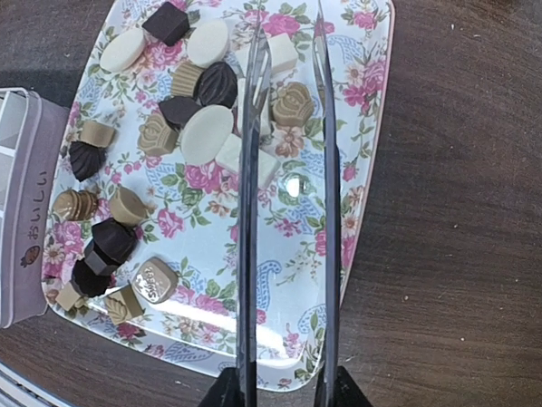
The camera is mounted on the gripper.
In the frame, is the chocolate @ (217, 85) left or right of the gripper jaws? left
what vertical direction in the picture gets the gripper closer to the chocolate @ (217, 85), down or up? up
Relative to the gripper, is the floral tray @ (190, 230) on the right or the left in this photo? left
Up or down in the image: which way must the floral tray @ (190, 230) move to reach the chocolate @ (217, 85)? up
